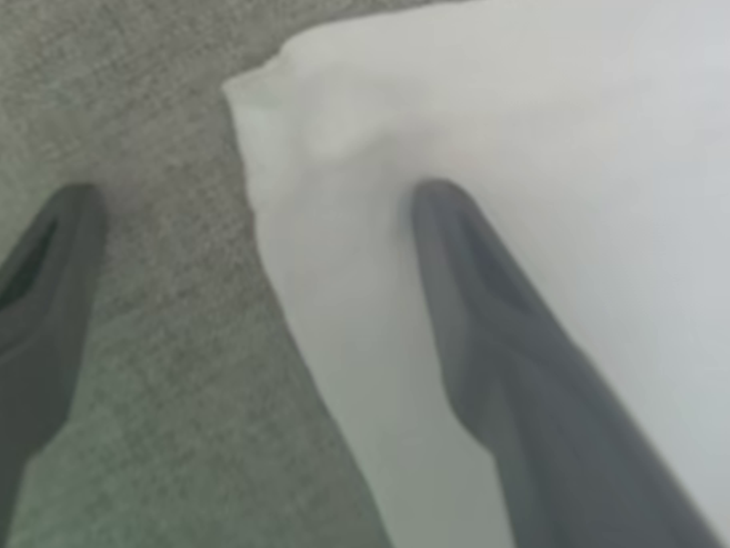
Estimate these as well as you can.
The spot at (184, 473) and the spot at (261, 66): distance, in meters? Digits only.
0.056
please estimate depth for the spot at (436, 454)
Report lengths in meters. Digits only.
0.111
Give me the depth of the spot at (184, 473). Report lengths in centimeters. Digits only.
10.7
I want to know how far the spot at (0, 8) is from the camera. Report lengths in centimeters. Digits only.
10.2
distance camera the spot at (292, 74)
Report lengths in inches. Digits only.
4.2
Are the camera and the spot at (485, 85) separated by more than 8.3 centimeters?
Yes
